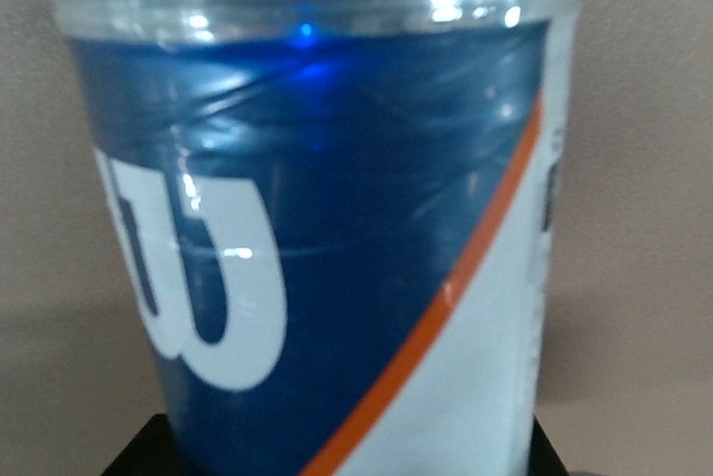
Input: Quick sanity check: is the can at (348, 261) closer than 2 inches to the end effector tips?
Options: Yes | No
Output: No
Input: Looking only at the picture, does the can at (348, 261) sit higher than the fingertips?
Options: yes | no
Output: yes
